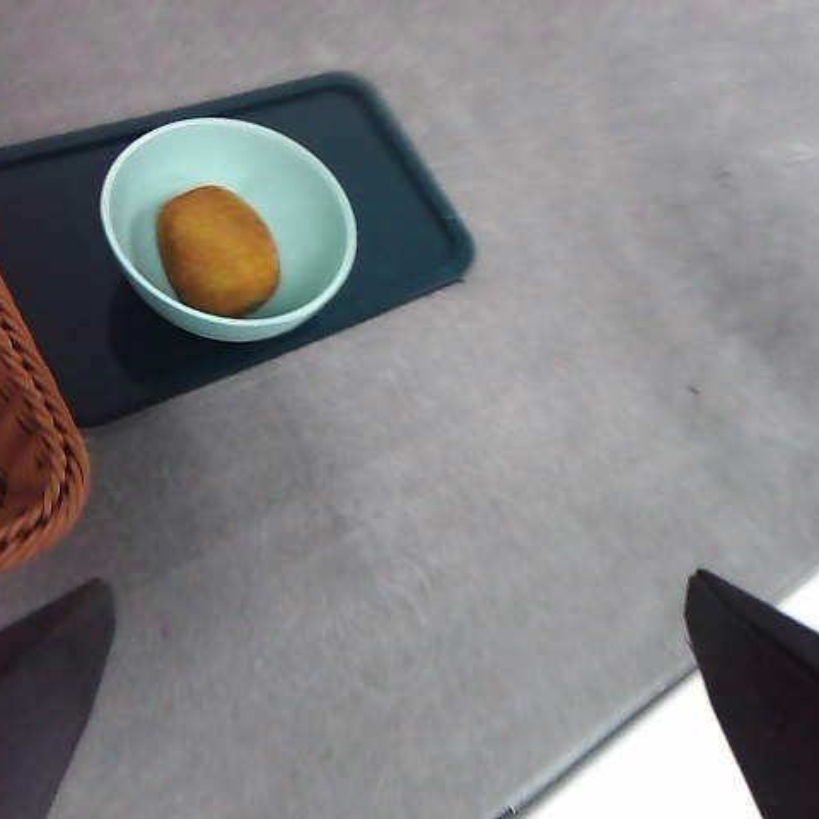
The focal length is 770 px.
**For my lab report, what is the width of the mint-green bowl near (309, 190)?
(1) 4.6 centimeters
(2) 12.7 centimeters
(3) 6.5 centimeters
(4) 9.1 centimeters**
(2) 12.7 centimeters

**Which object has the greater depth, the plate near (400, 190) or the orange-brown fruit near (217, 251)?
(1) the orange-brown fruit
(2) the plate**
(2) the plate

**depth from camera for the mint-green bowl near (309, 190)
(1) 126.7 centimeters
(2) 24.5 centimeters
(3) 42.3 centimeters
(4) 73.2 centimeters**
(3) 42.3 centimeters

